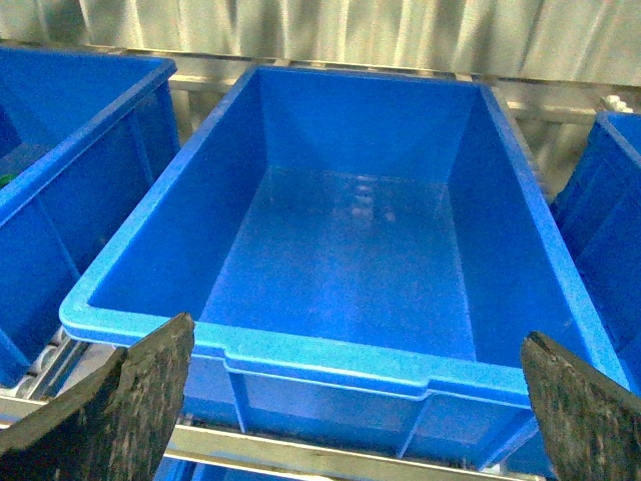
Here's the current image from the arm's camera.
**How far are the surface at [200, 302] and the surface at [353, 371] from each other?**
285 millimeters

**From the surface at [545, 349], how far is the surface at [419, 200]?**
581 millimeters

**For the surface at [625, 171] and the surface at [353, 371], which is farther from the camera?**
the surface at [625, 171]

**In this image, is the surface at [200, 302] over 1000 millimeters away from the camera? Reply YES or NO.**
NO

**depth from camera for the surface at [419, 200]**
653 millimeters

